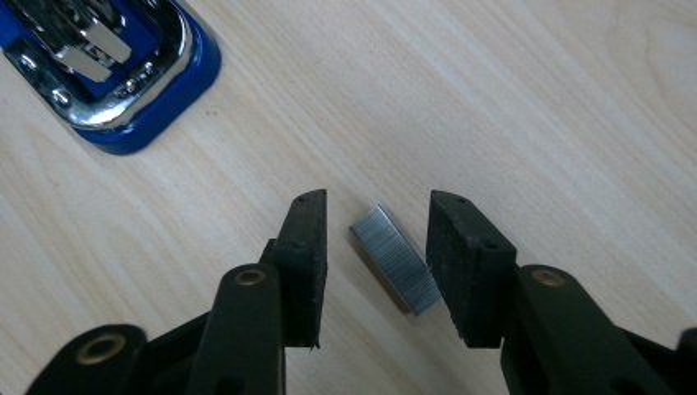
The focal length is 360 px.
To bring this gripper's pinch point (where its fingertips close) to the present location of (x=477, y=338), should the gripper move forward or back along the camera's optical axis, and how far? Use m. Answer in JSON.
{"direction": "back", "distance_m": 0.040}

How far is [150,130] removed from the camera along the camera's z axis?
0.13 m

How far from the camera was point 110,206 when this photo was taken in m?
0.13

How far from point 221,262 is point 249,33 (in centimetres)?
8.5

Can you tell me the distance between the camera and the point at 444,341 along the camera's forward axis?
0.390 ft

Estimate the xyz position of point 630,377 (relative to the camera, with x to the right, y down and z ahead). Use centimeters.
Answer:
(3.6, 2.3, 4.5)

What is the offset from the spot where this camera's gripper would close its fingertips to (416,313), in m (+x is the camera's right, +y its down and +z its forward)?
(0.013, 0.030, 0.000)

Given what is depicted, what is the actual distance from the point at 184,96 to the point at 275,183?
44mm

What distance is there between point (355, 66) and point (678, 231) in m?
0.12

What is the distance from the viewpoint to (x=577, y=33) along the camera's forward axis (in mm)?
128

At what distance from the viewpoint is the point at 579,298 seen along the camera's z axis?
2.39 inches

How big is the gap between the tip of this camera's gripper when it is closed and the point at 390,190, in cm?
1.6

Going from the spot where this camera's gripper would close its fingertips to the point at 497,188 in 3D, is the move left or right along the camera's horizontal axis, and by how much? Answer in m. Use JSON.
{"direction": "right", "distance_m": 0.043}

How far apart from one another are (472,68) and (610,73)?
0.160 feet

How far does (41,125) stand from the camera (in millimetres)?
133

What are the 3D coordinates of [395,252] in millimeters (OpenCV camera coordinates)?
(15, 18, 115)

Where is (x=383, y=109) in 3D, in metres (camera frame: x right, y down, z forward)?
(0.013, -0.031, 0.128)

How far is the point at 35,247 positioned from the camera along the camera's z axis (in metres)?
0.13

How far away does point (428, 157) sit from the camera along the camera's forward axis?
12.6 centimetres

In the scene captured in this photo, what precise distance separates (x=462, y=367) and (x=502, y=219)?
0.05m

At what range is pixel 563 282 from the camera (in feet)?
0.21

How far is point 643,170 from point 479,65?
0.07m
